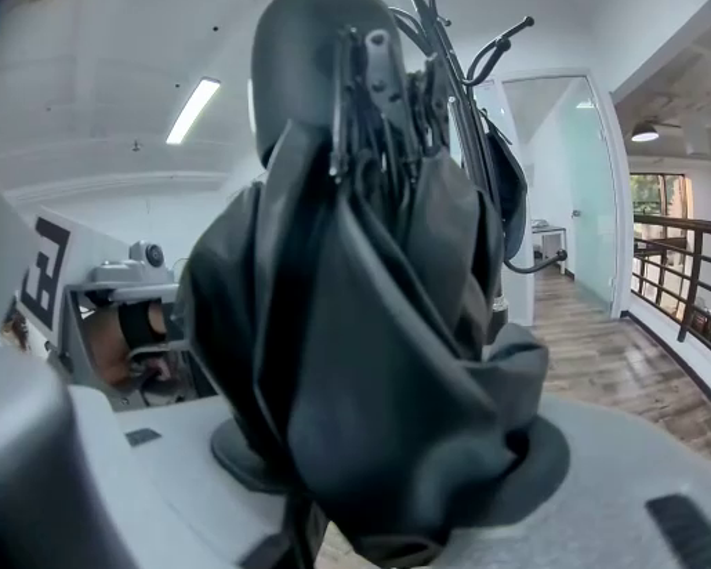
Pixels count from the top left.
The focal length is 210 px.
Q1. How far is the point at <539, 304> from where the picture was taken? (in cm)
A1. 185.5 cm.

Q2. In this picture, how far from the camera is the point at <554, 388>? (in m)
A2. 0.905 m.

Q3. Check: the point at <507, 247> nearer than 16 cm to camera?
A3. No.

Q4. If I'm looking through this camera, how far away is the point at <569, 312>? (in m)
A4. 1.491 m.

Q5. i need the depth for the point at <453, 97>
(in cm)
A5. 24.1 cm.

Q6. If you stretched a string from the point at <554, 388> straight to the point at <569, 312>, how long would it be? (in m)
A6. 1.179 m.

